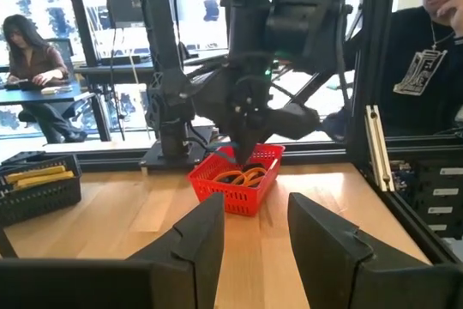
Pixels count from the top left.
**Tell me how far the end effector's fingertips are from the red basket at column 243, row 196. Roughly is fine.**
Looks like 11 in.

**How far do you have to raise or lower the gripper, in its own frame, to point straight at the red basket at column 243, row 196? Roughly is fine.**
It's 5 in down in the gripper's frame.

